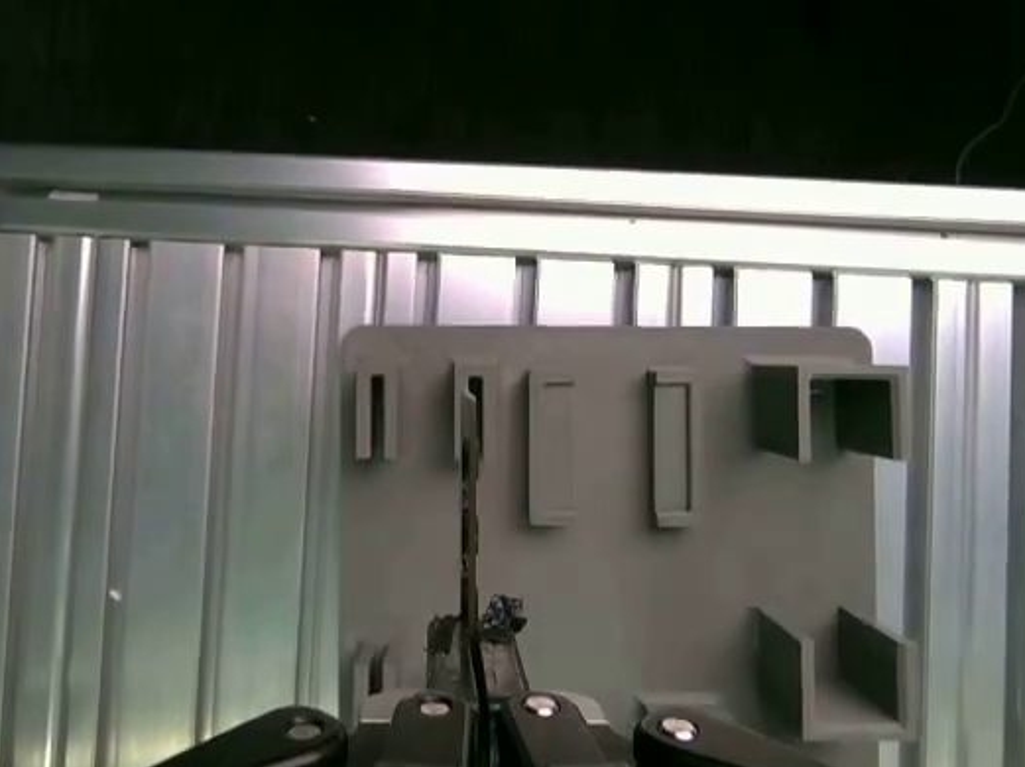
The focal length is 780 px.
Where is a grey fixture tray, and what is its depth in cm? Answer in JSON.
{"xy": [677, 496], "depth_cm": 29.1}
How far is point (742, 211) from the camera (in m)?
0.31
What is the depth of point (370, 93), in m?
1.09
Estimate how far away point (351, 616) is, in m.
0.30
